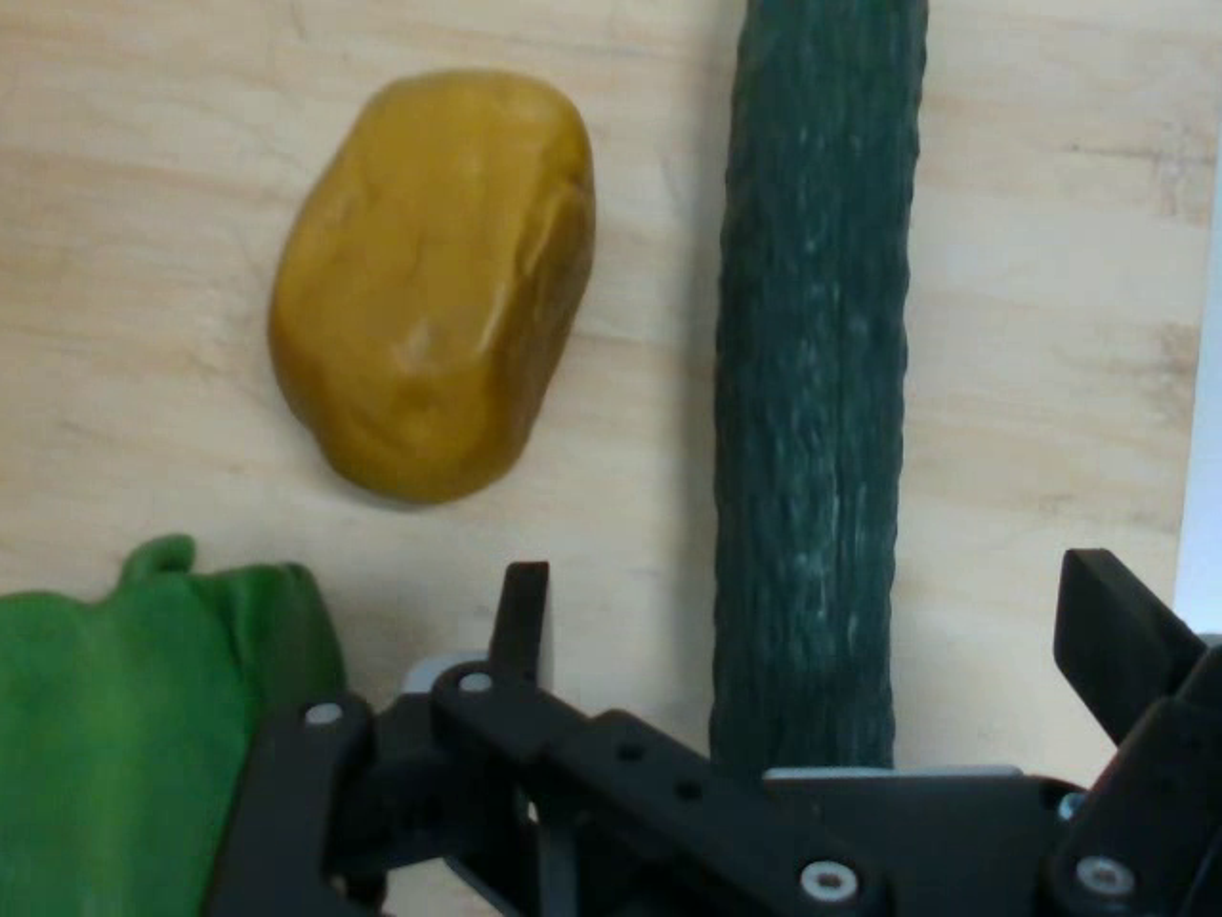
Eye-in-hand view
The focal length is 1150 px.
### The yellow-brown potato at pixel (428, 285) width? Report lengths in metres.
Just about 0.06 metres.

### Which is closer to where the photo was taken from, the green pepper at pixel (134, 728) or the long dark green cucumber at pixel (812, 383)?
Should be the green pepper.

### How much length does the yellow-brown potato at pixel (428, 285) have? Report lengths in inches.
Approximately 4 inches.

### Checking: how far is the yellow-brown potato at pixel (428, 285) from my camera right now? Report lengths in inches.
About 9 inches from the camera.

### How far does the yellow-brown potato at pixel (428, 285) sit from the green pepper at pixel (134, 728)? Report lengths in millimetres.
That's roughly 95 millimetres.

